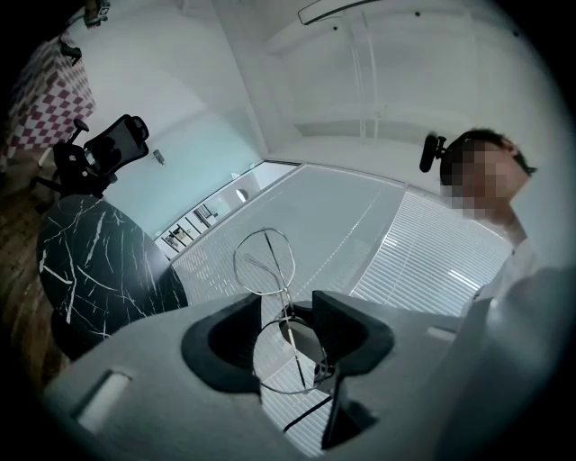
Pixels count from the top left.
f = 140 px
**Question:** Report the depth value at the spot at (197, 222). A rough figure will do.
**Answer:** around 232 cm

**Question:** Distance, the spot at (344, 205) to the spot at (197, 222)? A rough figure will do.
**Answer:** around 254 cm

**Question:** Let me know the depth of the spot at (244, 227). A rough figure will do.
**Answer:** around 108 cm

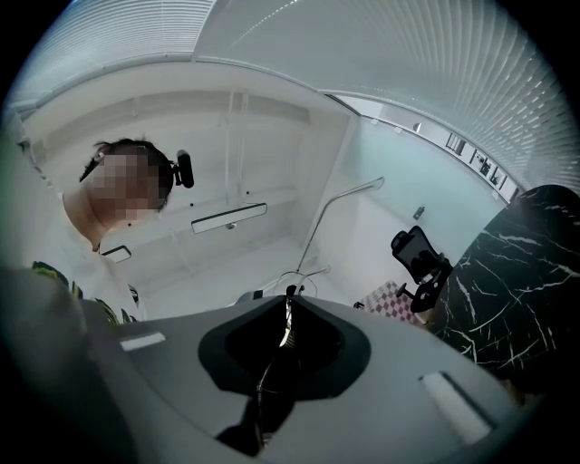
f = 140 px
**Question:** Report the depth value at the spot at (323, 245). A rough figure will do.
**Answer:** around 333 cm

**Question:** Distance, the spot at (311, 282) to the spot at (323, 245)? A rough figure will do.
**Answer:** around 102 cm

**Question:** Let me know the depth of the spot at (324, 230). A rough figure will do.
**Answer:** around 315 cm

